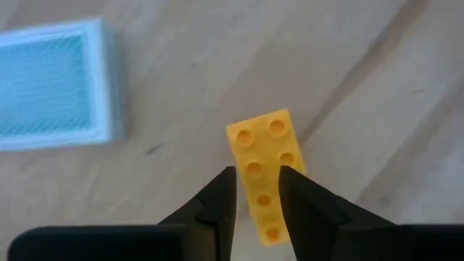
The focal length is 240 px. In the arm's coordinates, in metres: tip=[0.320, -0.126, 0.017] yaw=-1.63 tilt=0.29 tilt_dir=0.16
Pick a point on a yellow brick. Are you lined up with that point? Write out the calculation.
Yellow brick: at (264, 174)
Spot straight below the gripper: (255, 171)
Gap right in the picture ≈ 0.004 m
Gap up in the picture ≈ -0.002 m
Picture right, in the arm's axes = (cos(yaw), sin(yaw)) = (cos(-1.63), sin(-1.63)) = (-0.059, -0.998)
Picture up, in the arm's axes = (-sin(yaw), cos(yaw)) = (0.998, -0.059)
Move = gap right * picture right + gap up * picture up = 0.004 * (-0.059, -0.998) + (-0.002) * (0.998, -0.059) = (-0.002, -0.004) m
New position = tip + move = (0.320, -0.126) + (-0.002, -0.004) = (0.318, -0.130) m
Distance to move = sqrt((-0.002)^2 + (-0.004)^2) = 0.004 m
Lined up (within 0.02 m)? 0.004 < 0.02, so yes
